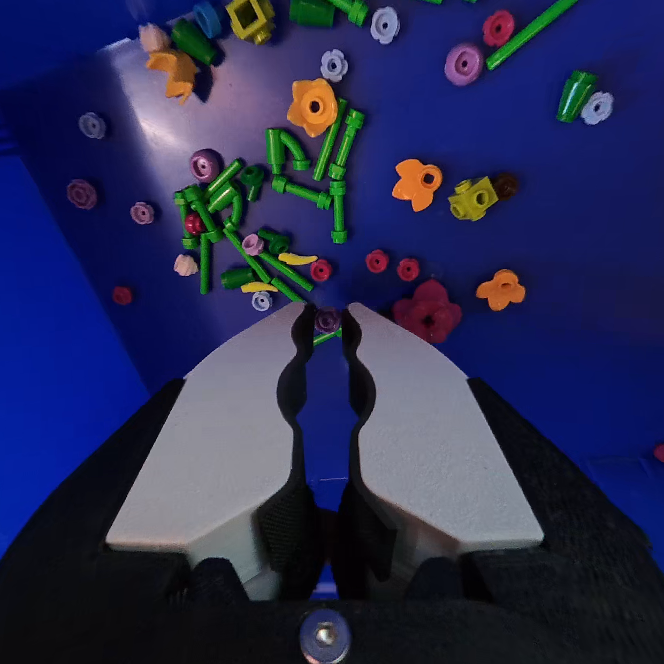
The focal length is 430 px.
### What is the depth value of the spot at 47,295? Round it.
The z-distance from the camera to the spot at 47,295 is 15 centimetres.

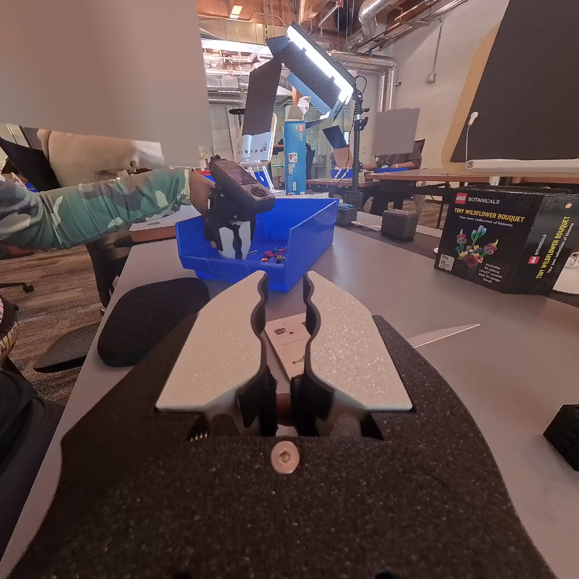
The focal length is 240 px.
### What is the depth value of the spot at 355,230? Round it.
The z-distance from the camera to the spot at 355,230 is 69 centimetres.

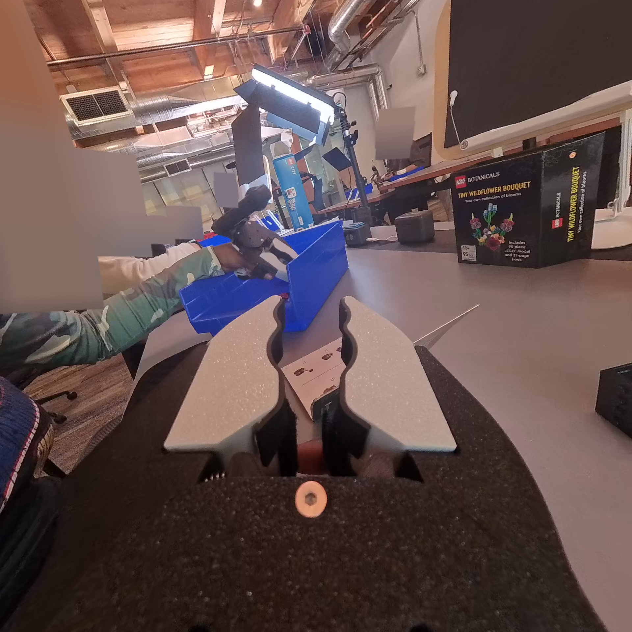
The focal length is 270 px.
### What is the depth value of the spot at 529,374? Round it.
The z-distance from the camera to the spot at 529,374 is 20 centimetres.

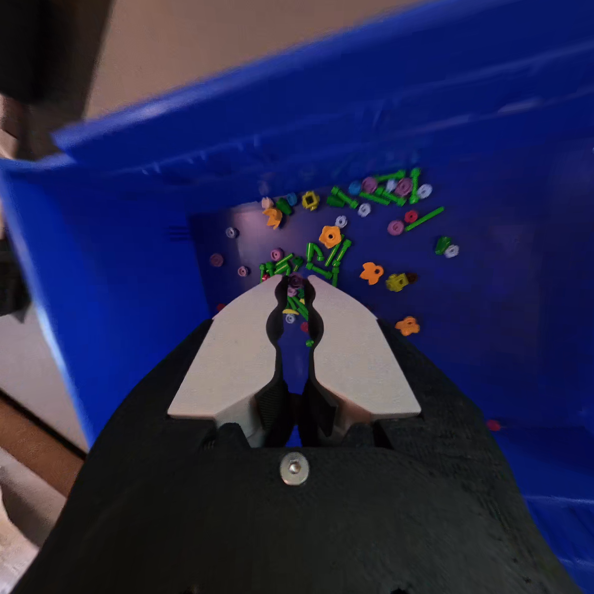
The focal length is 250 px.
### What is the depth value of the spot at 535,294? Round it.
The z-distance from the camera to the spot at 535,294 is 16 centimetres.

